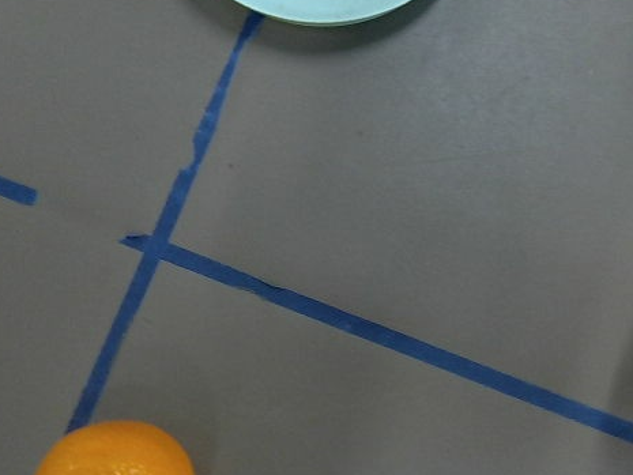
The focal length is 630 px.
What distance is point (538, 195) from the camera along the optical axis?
341 mm

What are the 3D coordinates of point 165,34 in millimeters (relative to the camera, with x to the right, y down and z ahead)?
(-86, -115, 364)

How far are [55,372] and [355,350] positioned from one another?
159 millimetres

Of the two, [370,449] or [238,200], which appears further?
[238,200]

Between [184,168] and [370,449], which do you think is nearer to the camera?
[370,449]

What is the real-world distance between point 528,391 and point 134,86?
27.2 centimetres

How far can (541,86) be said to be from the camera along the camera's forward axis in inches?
13.86

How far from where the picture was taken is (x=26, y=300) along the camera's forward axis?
339 millimetres

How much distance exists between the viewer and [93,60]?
0.362 metres

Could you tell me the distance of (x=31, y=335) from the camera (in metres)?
0.336

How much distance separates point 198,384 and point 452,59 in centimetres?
22.7

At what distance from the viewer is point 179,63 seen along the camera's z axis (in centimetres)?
36.1

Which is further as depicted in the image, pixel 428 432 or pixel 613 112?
pixel 613 112

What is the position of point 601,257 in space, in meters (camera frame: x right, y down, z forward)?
(0.153, 0.011, 0.334)

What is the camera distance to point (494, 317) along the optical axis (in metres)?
0.331

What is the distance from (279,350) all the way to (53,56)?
0.210 meters

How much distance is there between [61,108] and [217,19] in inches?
3.95

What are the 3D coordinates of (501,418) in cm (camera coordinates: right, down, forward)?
(9.6, 9.4, 32.2)

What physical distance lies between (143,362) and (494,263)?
7.63 inches

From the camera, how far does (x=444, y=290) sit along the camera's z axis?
334mm

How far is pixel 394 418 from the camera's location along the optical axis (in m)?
0.323
